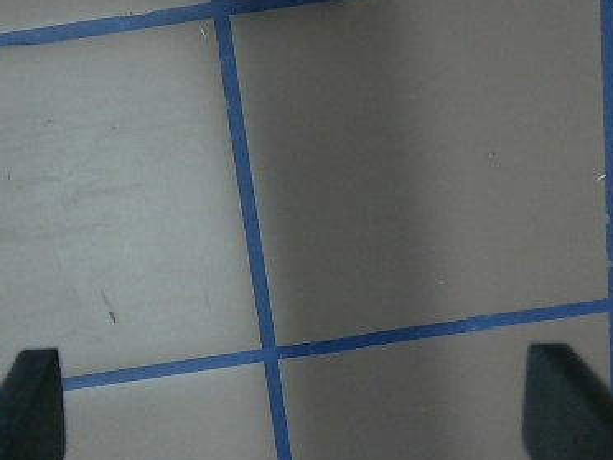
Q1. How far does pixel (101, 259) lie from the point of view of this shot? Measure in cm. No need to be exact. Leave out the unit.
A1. 50

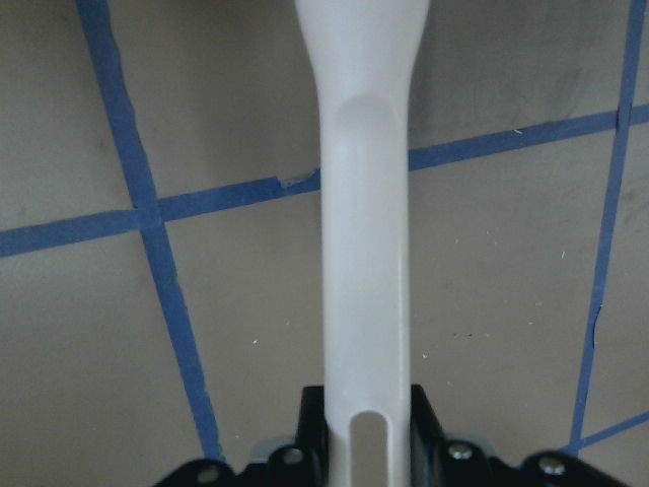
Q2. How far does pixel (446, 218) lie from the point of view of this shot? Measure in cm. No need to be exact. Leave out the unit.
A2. 24

